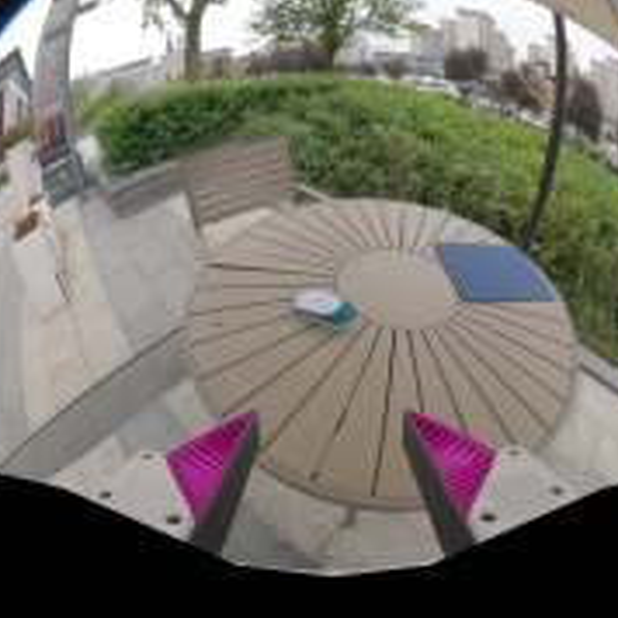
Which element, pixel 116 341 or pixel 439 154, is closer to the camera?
pixel 116 341

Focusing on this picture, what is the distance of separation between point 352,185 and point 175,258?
56.54 inches

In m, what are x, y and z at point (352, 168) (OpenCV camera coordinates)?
(0.323, -1.096, 2.176)

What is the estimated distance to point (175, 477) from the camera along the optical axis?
9.0 centimetres

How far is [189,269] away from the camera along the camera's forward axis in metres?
1.852

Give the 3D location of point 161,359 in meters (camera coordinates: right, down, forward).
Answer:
(-0.728, 0.248, 1.354)

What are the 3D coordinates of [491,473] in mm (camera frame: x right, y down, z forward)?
(62, 58, 79)

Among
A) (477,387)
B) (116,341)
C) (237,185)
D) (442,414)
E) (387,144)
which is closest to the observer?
(442,414)

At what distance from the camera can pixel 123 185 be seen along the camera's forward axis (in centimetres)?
233.4

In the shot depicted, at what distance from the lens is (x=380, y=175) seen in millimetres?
2015

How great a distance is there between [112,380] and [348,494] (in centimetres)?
139.5

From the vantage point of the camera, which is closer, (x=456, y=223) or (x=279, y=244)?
(x=279, y=244)

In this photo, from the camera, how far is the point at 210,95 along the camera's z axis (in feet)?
8.653

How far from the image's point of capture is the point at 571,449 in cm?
85.6

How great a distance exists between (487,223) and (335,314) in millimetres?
1536

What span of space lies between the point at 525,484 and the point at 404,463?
0.284 metres

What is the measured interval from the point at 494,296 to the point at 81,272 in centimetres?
260.0

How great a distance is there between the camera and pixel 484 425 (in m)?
0.339

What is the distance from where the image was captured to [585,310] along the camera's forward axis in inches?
48.52

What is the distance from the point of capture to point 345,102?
2.427 metres

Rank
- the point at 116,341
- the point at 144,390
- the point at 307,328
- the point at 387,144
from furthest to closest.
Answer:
the point at 387,144 → the point at 116,341 → the point at 144,390 → the point at 307,328

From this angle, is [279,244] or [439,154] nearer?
[279,244]

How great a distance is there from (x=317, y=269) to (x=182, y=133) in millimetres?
3131
